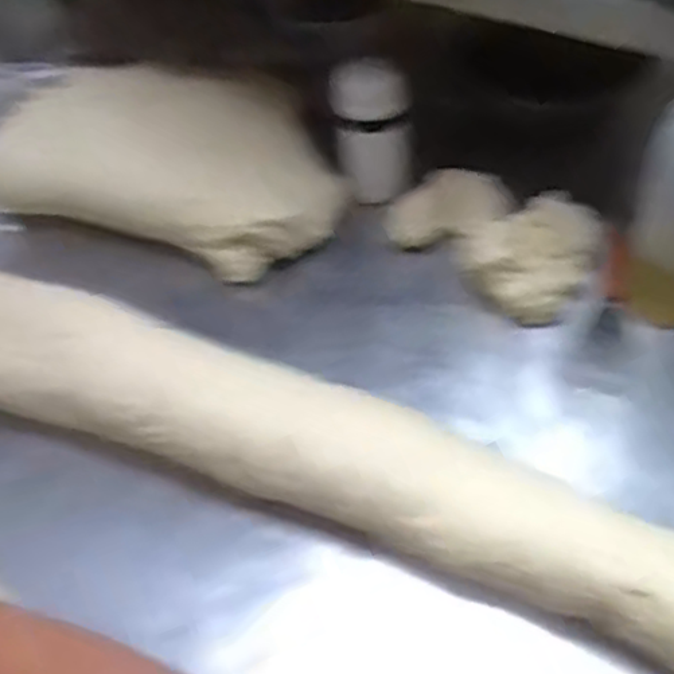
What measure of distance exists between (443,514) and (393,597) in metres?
0.090

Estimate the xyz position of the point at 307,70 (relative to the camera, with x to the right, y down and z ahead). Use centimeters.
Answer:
(-3.2, -31.3, 105.7)

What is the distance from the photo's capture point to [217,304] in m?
0.939

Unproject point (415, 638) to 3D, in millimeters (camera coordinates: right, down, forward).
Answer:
(63, 238, 702)

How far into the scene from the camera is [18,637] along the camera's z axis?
39.9cm

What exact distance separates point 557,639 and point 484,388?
24.6 cm

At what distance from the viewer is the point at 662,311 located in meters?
0.869

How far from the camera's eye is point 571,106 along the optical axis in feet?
3.061

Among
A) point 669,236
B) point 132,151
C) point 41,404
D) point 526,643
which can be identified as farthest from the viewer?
point 132,151

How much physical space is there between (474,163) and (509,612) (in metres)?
0.514

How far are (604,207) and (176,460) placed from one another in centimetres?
59.3

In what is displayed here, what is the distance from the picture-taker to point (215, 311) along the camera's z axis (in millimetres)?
930

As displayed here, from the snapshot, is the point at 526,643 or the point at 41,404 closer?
the point at 526,643

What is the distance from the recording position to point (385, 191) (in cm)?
100.3

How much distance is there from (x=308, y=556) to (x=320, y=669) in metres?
0.087

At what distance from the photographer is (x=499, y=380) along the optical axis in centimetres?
83.6

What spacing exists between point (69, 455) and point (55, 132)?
40.3cm

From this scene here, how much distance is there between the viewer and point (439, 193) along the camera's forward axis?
3.176 feet

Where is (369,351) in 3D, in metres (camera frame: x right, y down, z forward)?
(0.034, 0.015, 0.878)

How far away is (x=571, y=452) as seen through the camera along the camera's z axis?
30.86 inches

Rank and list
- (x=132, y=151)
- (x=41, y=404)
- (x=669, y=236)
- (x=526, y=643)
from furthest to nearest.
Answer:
(x=132, y=151)
(x=41, y=404)
(x=669, y=236)
(x=526, y=643)

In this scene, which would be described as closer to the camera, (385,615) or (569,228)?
(385,615)
